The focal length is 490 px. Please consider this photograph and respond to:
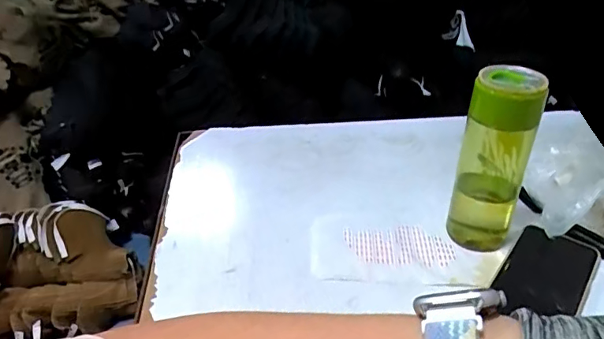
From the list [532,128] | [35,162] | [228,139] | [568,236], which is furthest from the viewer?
[35,162]

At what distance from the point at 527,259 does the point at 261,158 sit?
38.8 centimetres

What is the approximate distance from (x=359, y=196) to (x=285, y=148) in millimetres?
182

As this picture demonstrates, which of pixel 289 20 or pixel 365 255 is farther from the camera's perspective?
pixel 289 20

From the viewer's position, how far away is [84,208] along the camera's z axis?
167.9cm

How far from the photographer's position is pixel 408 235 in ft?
1.804

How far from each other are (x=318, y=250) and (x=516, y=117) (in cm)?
24.2

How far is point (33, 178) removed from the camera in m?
1.916

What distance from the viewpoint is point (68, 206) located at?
166.5 centimetres

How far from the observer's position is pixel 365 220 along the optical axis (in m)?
0.574

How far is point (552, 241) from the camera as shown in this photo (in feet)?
1.706

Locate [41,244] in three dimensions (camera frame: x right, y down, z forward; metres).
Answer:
(-0.851, 0.243, 1.598)

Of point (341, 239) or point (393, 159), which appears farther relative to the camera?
point (393, 159)

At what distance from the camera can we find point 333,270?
0.516 m

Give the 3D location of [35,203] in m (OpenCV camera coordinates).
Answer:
(-0.964, 0.121, 1.773)

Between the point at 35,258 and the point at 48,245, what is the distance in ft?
0.185

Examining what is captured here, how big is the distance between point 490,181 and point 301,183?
250mm

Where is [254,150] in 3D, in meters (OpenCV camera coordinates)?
(-0.075, -0.030, 0.768)

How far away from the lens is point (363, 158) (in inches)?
27.93

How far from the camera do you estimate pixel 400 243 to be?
21.29 inches

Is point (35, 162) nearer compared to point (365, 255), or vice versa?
point (365, 255)

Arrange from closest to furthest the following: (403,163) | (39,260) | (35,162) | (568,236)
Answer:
(568,236) < (403,163) < (39,260) < (35,162)

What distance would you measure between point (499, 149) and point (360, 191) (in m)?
0.179
